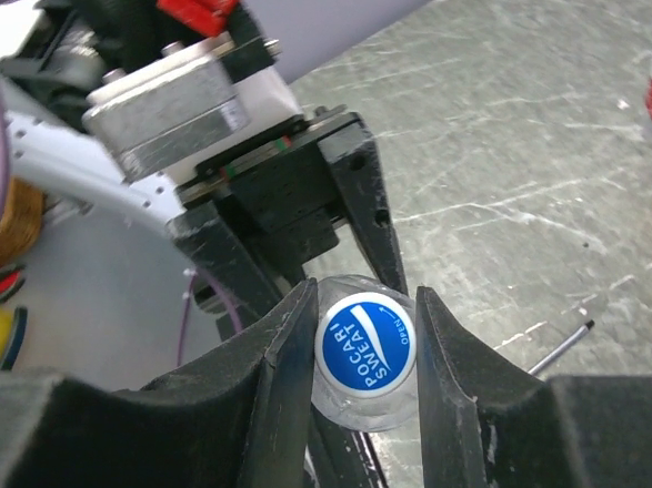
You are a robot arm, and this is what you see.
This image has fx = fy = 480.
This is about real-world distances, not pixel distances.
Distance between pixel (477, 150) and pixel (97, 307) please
56.8 centimeters.

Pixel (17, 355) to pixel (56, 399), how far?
83.8 centimeters.

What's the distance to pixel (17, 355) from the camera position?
75.0 centimeters.

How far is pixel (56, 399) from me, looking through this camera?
3.9 centimeters.

